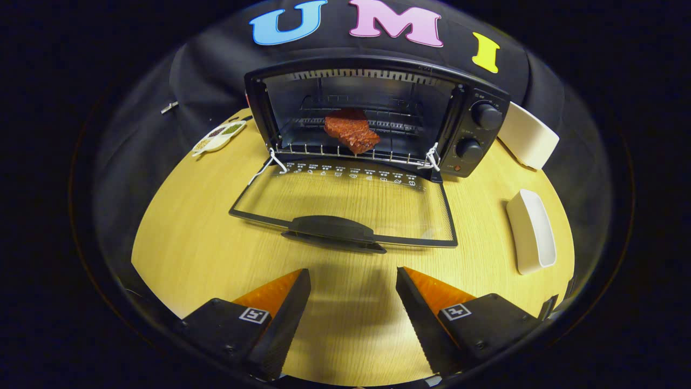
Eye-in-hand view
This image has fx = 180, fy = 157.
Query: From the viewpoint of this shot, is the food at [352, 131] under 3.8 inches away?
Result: nope
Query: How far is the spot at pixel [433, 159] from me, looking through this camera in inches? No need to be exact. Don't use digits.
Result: nine inches
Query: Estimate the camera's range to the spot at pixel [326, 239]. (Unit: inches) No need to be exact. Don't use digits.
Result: eight inches
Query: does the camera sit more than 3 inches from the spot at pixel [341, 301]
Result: yep
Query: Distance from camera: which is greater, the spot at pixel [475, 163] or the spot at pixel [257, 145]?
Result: the spot at pixel [257, 145]
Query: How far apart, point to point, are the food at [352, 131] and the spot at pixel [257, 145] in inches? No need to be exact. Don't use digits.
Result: ten inches
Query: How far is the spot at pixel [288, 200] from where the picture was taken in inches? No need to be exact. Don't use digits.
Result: nine inches
